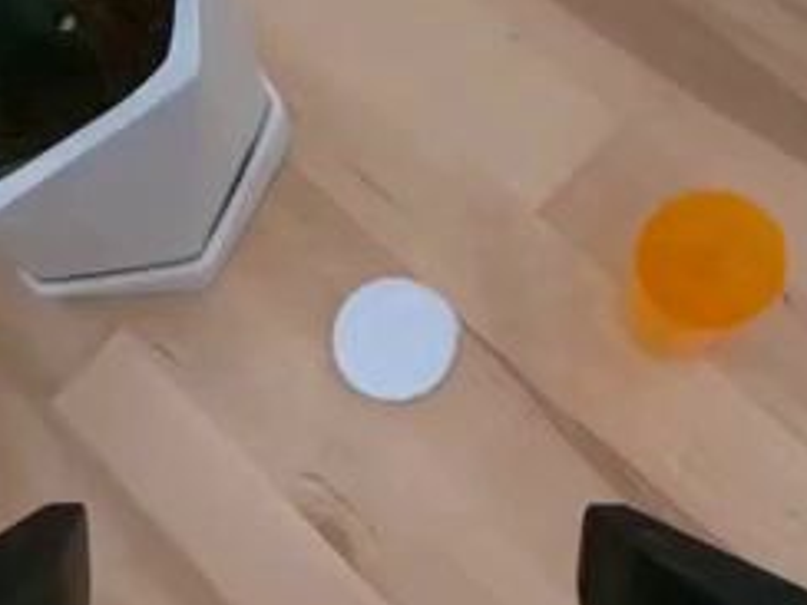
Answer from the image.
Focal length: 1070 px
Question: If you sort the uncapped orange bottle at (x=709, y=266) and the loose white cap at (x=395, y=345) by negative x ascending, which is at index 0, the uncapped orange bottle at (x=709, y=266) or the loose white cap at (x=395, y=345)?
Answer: the uncapped orange bottle

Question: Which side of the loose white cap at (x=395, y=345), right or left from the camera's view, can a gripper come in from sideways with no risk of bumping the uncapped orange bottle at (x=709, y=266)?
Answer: left

